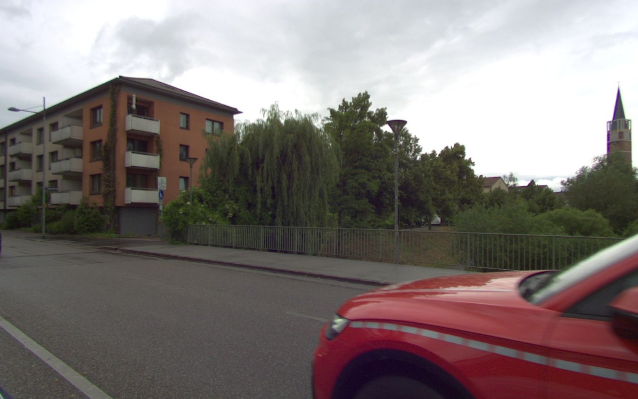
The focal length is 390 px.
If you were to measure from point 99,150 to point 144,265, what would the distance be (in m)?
24.8

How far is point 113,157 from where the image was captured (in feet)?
101

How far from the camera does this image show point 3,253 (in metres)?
14.7

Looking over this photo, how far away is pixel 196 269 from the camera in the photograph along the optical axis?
11.9m

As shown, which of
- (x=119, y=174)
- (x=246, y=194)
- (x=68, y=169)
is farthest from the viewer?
(x=68, y=169)

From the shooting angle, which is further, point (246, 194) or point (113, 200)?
point (113, 200)

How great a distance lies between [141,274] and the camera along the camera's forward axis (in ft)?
34.8

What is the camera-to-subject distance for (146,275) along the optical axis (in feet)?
34.6

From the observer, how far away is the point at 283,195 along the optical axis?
72.0 ft

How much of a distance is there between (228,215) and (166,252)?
15.5 ft

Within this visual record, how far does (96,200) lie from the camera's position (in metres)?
32.5

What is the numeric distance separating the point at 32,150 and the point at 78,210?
18.8m

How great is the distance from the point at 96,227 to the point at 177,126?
10409mm

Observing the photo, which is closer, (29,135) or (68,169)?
(68,169)

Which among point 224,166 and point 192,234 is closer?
point 192,234

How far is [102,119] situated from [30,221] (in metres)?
14.8

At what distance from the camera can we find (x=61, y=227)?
32651 mm

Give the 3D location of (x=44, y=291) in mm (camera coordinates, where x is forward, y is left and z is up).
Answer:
(7738, 5476, -1767)

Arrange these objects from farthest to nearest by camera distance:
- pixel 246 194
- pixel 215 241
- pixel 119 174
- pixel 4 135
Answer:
pixel 4 135 → pixel 119 174 → pixel 246 194 → pixel 215 241

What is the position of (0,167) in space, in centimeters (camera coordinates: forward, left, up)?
(4939, 4028, 385)

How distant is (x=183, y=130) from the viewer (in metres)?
35.1

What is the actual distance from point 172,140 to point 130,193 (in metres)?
6.13

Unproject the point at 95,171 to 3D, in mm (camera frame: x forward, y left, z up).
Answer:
(32690, 18716, 2298)
